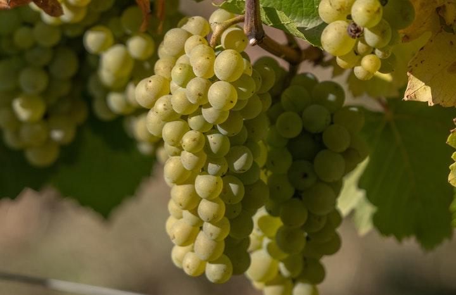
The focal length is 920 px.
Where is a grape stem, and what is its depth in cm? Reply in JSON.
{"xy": [223, 28], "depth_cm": 44.4}
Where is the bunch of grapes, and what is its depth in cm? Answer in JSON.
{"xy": [209, 143], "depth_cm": 43.9}
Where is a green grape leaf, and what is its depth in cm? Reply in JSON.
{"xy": [410, 171], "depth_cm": 61.3}
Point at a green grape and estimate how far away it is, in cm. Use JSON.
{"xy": [337, 38], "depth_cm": 40.4}
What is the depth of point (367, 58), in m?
0.41
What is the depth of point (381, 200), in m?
0.61
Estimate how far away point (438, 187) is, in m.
0.60
